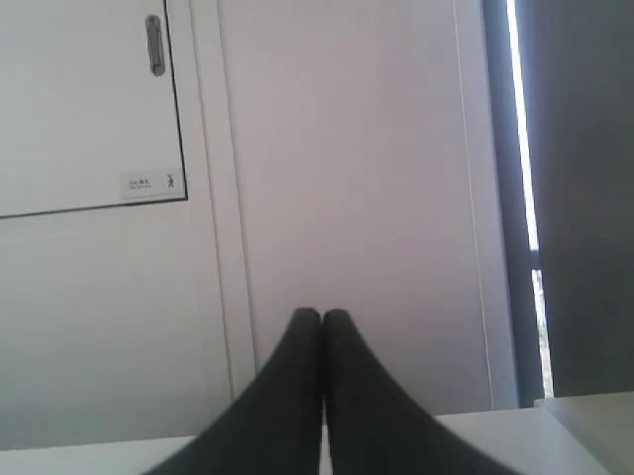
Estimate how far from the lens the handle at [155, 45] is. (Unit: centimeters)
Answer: ~112.6 centimeters.
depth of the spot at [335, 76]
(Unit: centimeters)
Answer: ~112.7 centimeters.
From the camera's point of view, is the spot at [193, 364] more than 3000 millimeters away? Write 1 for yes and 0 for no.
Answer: 0
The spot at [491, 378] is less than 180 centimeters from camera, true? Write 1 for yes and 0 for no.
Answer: 1
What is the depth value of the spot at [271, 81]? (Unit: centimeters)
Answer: ~112.7 centimeters.
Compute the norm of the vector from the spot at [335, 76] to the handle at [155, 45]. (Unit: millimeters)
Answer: ~419 millimeters.
